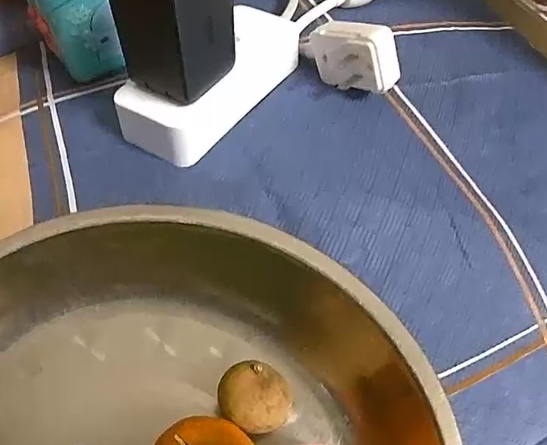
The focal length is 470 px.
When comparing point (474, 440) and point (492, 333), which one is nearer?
point (474, 440)

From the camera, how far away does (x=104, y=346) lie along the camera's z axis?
0.17m

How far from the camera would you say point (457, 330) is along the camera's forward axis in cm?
19.2

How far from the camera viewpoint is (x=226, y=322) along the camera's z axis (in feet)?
0.59

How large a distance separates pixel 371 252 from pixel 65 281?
0.13m

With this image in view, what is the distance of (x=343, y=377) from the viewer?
0.17m

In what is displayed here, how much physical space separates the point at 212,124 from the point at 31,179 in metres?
0.10

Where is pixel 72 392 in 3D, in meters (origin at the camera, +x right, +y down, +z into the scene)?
(-0.079, 0.065, 0.163)

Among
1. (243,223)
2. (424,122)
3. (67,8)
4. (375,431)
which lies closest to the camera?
(375,431)

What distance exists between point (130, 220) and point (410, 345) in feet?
0.37

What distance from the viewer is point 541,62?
33.8cm

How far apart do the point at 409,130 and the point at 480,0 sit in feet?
0.81

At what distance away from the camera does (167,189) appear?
8.81 inches

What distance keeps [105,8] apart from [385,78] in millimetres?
157

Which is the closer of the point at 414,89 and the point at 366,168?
the point at 366,168

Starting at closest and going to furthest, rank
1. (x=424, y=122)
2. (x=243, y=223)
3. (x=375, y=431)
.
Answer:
1. (x=375, y=431)
2. (x=243, y=223)
3. (x=424, y=122)

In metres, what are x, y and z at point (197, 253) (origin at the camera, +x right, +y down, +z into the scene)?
(-0.029, 0.012, 0.179)

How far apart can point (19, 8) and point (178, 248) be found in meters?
0.24

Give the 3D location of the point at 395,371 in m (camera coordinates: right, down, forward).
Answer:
(0.044, 0.049, 0.153)

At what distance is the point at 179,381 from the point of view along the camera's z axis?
0.17 m

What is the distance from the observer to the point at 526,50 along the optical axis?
345 mm

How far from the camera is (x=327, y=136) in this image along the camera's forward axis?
250 mm

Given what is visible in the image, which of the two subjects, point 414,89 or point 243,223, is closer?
point 243,223
